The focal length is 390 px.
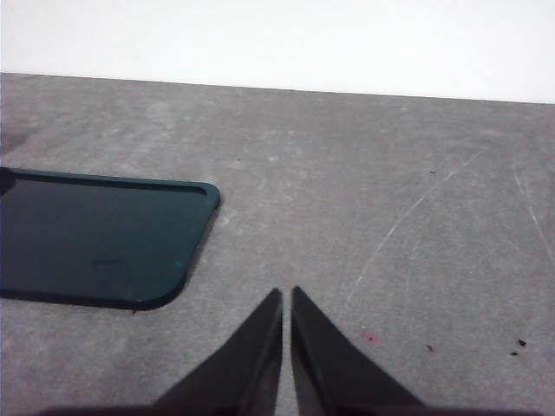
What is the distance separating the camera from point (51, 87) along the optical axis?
2.177ft

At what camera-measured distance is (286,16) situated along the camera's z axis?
63.1cm

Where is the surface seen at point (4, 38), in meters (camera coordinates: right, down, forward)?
(-0.496, -0.299, 0.689)

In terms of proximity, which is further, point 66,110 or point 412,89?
point 412,89

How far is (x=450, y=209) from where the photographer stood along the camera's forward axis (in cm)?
38.7

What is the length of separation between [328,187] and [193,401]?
0.358 metres

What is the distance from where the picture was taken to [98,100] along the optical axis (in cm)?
61.7

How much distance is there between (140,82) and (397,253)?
57.8 cm

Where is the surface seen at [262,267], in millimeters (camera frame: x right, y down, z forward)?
(-17, 48, 307)

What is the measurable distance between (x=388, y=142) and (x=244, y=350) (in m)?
0.473

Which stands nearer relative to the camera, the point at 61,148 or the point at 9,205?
the point at 9,205

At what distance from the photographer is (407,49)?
64.2 centimetres

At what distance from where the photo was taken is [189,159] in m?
0.461

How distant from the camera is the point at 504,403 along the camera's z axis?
0.717ft

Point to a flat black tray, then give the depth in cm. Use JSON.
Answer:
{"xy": [96, 243], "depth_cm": 32.0}

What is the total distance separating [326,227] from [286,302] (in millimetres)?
98

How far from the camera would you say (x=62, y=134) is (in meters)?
0.506

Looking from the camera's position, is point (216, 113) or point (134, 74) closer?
point (216, 113)
